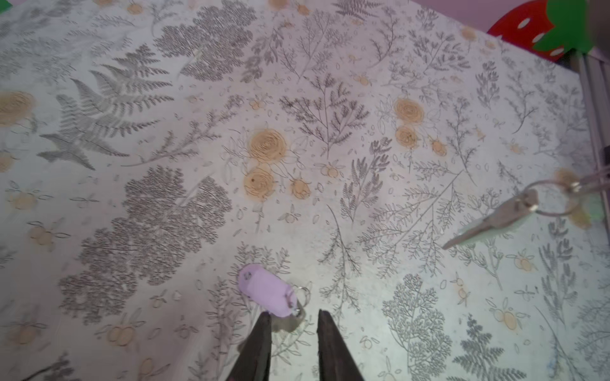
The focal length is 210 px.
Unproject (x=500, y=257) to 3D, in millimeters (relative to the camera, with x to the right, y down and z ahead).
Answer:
(197, 52, 205)

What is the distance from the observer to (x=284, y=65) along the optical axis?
10.45 inches

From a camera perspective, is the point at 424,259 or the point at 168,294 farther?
the point at 424,259

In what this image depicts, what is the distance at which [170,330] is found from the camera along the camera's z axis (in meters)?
0.150

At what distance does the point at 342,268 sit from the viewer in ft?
0.597

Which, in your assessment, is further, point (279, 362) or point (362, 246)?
point (362, 246)

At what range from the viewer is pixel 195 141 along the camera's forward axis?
20.9cm

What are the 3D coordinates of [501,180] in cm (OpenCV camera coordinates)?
(23.3, -2.1, 24.2)

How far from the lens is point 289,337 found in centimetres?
15.8

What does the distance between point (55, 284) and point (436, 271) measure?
0.301 meters

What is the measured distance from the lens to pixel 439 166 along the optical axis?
0.238 metres

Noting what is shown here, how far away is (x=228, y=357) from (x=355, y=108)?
25.8 cm

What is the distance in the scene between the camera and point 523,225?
22.3cm

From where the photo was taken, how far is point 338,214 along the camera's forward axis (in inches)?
7.87

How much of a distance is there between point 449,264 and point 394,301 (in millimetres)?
66

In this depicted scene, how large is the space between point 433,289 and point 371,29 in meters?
0.341

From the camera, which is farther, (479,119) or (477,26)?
(477,26)
